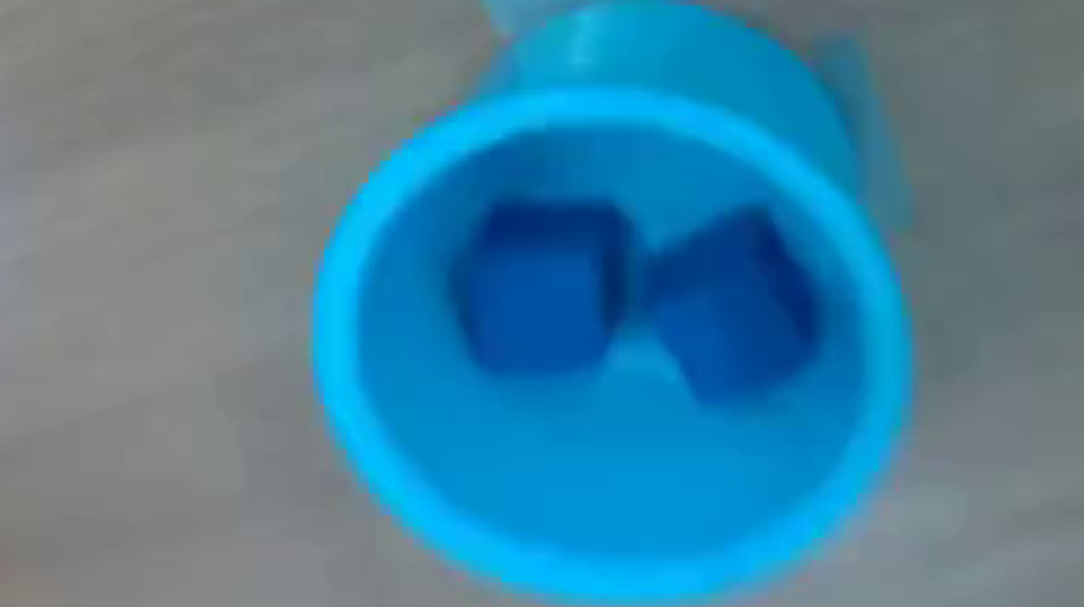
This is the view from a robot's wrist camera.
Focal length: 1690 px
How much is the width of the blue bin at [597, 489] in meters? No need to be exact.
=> Measured across, the blue bin at [597, 489] comes to 0.11 metres.
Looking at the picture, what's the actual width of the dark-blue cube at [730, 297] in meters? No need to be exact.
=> The dark-blue cube at [730, 297] has a width of 0.03 metres.
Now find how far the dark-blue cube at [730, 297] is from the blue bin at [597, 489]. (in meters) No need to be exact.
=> A string stretched from the blue bin at [597, 489] to the dark-blue cube at [730, 297] would measure 0.04 metres.
